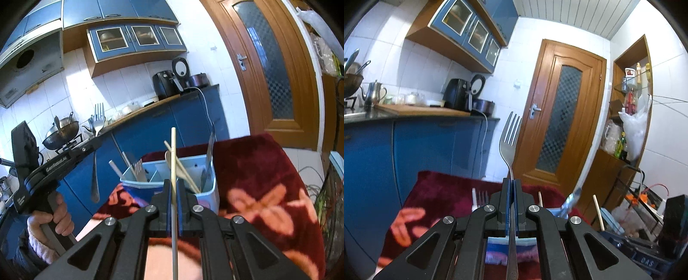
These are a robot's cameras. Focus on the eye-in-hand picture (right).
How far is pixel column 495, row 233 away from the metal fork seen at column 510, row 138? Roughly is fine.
4 in
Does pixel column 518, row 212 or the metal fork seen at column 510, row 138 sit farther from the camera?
the metal fork seen at column 510, row 138
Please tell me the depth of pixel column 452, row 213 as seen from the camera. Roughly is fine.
11 in
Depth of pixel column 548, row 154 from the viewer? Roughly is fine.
59 in
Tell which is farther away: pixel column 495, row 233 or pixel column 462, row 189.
pixel column 462, row 189
